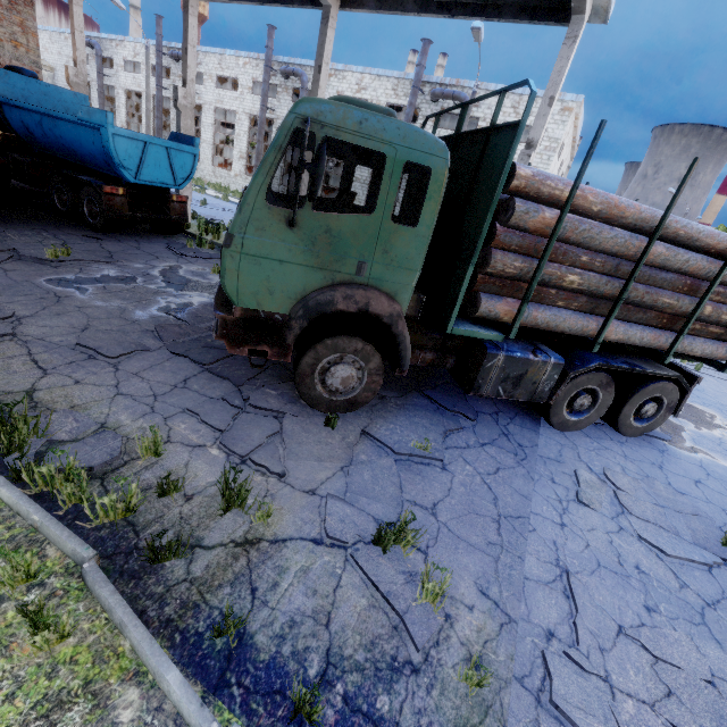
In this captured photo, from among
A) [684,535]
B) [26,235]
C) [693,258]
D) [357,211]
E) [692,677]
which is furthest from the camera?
[26,235]

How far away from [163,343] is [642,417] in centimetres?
868

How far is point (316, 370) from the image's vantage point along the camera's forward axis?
494 cm

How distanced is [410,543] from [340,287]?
9.31ft

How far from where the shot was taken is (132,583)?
8.87ft

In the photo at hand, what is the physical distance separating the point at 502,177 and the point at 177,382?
487 cm

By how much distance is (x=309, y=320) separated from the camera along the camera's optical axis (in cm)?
445

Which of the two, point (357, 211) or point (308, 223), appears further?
point (357, 211)

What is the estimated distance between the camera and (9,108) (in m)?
11.3

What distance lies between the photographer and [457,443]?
17.7 feet

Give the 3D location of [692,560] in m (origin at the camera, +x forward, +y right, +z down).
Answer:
(4.23, 3.83, 2.29)

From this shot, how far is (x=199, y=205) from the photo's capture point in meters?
21.7

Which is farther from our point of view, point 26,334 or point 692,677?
point 26,334

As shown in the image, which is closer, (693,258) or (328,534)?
(328,534)

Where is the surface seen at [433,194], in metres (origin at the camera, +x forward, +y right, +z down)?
(4.13, 0.79, -1.92)

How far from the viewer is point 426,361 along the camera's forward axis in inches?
222

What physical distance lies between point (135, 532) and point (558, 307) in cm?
567

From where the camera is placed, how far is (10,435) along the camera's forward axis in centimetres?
325

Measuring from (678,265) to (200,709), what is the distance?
23.0 ft

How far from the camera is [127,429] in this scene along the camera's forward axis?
4.08 m

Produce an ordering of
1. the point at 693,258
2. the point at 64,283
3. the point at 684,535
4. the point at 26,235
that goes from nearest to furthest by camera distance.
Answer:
1. the point at 684,535
2. the point at 693,258
3. the point at 64,283
4. the point at 26,235

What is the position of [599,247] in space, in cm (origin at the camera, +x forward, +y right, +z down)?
(471, 306, -151)

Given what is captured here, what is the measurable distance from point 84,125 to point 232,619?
12885 mm
